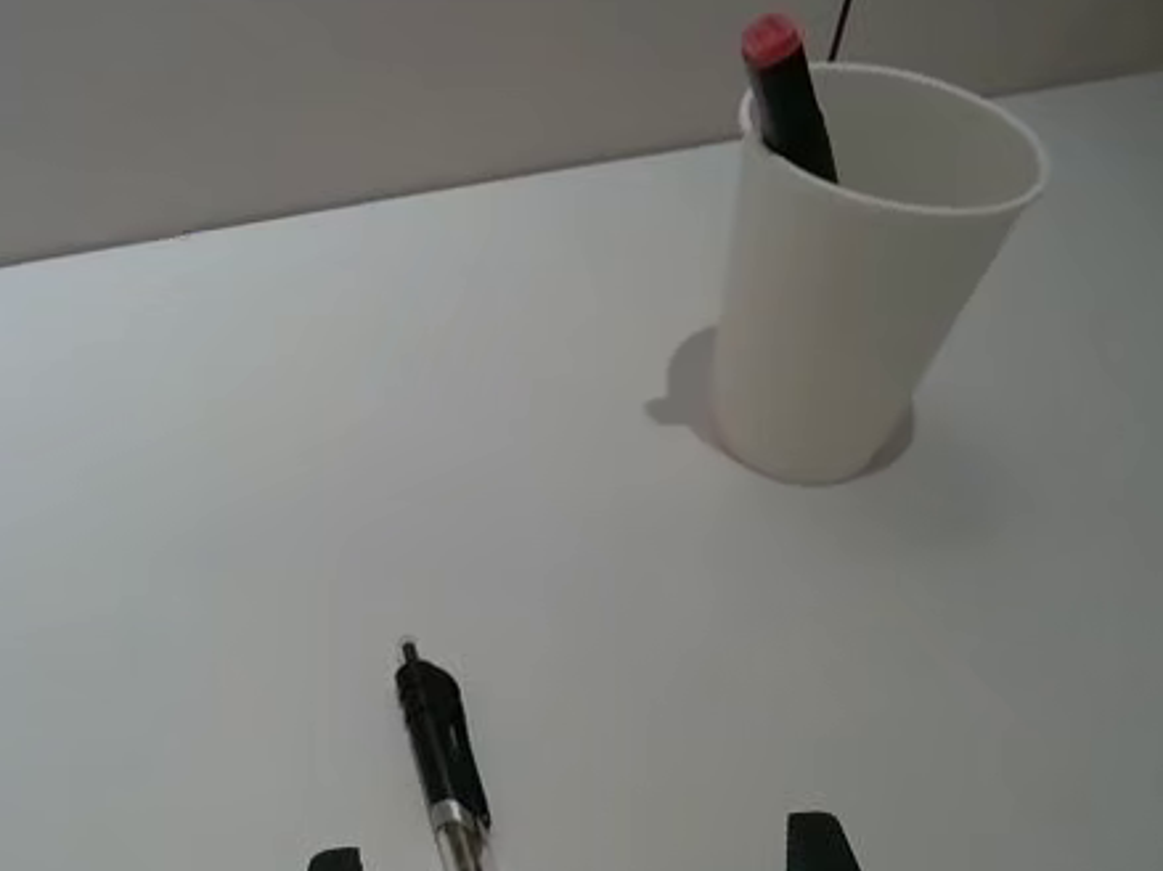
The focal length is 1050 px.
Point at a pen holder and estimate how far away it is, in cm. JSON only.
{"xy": [851, 279], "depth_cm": 29.4}
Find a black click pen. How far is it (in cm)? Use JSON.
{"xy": [433, 708], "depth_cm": 28.5}
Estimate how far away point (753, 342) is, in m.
0.33
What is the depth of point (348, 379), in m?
0.38
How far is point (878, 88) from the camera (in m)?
0.32
